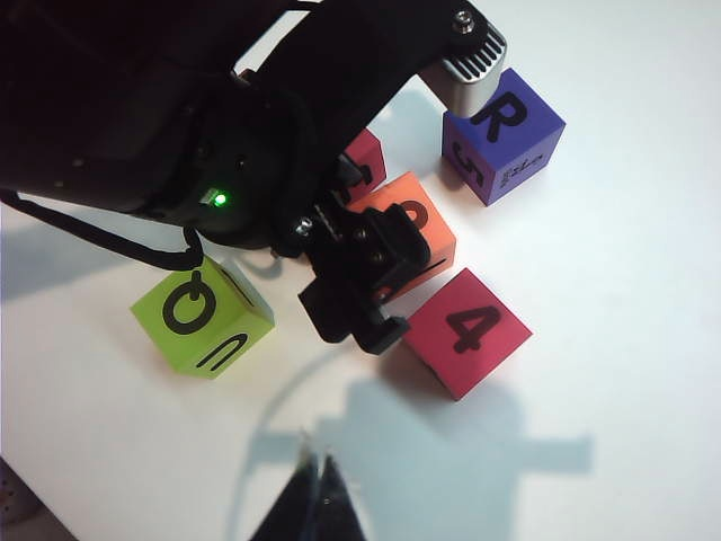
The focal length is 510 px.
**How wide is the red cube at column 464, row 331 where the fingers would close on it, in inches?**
2.0 in.

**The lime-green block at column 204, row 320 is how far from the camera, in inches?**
11.4 in.

